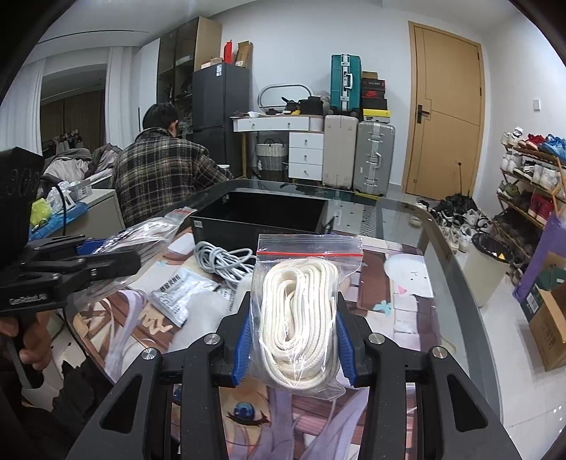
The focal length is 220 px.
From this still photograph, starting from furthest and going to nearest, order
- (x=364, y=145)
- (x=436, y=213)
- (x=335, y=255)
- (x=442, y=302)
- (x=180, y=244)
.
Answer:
1. (x=364, y=145)
2. (x=436, y=213)
3. (x=180, y=244)
4. (x=442, y=302)
5. (x=335, y=255)

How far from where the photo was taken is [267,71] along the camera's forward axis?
1.939 metres

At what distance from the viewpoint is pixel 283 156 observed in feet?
6.912

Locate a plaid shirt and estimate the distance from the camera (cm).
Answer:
(162, 177), 71.3 cm

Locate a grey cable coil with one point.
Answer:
(222, 260)

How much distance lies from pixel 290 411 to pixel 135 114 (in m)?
3.863

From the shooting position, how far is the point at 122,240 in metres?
0.132

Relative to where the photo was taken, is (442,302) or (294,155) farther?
(294,155)

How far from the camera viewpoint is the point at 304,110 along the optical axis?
1.789 m

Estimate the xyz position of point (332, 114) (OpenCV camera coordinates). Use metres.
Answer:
(0.353, -1.197, 1.720)

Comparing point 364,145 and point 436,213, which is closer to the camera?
point 436,213

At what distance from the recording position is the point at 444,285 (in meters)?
0.270

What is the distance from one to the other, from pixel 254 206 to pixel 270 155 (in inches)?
77.77

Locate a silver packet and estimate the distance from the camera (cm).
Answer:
[183,294], 23.6 cm

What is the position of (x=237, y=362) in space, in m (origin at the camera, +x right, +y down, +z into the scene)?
(-0.021, 0.043, 0.069)

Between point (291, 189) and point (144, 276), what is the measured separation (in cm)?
50.7

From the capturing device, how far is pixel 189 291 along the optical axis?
24.5 cm

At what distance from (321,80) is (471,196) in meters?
2.146

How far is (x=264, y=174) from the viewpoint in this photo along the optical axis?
7.572 ft

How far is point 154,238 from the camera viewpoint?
0.446 ft
